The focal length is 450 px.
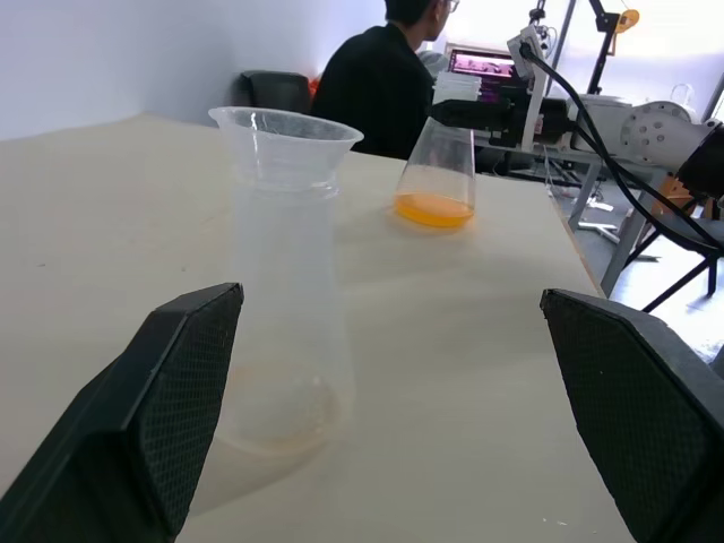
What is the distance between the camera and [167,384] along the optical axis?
0.064 m

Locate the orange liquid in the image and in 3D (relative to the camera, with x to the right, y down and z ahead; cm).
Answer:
[433, 212], at (7.7, -6.5, 47.5)

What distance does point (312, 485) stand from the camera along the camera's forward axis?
19.2 cm

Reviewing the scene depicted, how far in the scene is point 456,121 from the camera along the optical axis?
40.6 cm

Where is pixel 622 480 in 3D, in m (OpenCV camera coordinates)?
(0.042, 0.034, 0.071)

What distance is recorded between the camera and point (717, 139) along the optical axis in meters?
0.356

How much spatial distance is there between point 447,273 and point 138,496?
35.5cm

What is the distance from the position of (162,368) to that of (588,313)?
7.4 cm

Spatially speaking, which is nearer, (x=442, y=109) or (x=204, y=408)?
(x=204, y=408)

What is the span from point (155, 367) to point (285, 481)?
15.0 cm

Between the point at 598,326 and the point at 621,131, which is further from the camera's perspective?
the point at 621,131

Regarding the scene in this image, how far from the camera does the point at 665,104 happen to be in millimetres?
371

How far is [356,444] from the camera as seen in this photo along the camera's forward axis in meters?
0.216

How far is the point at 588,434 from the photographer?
8.1 centimetres

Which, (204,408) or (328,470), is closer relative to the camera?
(204,408)

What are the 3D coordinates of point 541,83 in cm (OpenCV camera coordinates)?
(15.1, -16.0, 37.0)

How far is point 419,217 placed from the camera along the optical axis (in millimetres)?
487
